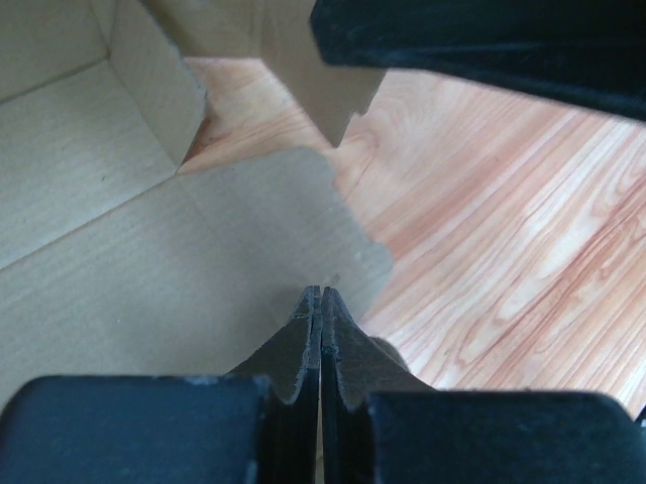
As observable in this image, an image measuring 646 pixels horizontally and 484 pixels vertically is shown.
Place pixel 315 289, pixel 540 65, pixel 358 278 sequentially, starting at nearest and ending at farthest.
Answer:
1. pixel 540 65
2. pixel 315 289
3. pixel 358 278

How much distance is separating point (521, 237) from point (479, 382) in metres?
0.065

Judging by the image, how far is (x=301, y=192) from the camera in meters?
0.167

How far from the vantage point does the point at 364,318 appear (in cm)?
16.4

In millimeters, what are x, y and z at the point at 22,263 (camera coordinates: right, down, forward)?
(-95, 7, 137)

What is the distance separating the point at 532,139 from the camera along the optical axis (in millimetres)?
203

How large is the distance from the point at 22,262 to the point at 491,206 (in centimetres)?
17.7

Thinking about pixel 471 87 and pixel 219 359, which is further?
pixel 471 87

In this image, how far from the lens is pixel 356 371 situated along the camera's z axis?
0.080m

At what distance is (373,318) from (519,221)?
8.1 centimetres

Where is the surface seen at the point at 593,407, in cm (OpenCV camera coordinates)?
(2.0, 1.3, 3.2)

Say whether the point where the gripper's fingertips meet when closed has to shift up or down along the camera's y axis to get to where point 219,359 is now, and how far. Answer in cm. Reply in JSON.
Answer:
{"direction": "down", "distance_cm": 2.1}

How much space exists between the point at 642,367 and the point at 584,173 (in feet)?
0.301

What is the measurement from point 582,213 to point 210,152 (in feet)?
0.552

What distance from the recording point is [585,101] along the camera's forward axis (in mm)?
69

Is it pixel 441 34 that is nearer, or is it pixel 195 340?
pixel 441 34

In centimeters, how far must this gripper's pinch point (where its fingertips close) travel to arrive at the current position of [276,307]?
1.7

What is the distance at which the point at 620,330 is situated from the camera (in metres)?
0.193

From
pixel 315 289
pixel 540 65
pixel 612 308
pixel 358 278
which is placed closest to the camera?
pixel 540 65

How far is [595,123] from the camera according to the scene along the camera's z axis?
21.5cm

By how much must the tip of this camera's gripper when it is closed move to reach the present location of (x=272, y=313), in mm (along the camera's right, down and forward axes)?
(-17, 6, 5)

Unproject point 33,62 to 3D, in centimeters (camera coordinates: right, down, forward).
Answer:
(-9.8, -6.1, 14.7)

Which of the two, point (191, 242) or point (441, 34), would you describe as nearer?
point (441, 34)

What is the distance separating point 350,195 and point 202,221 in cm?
5.8

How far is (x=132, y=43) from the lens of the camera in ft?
0.461

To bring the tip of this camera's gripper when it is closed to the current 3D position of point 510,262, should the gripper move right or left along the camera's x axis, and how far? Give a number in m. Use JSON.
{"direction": "right", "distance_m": 0.081}

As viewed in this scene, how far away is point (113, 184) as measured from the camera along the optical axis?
0.490 feet
